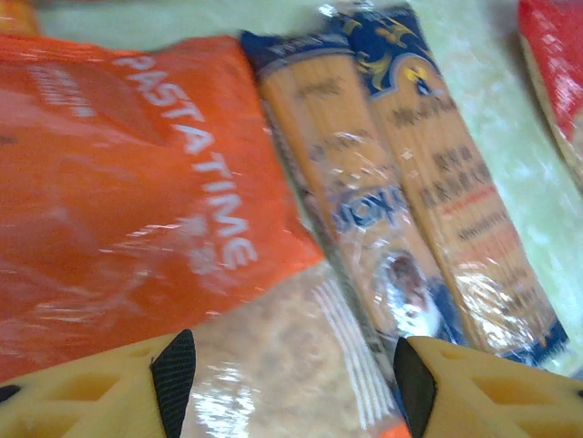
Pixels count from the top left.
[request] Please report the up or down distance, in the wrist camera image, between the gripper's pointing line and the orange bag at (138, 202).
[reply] 1.2 cm up.
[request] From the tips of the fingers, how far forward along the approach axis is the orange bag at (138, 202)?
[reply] Approx. 5.1 cm.
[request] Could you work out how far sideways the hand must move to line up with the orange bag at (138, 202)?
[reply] 6.0 cm to the left.
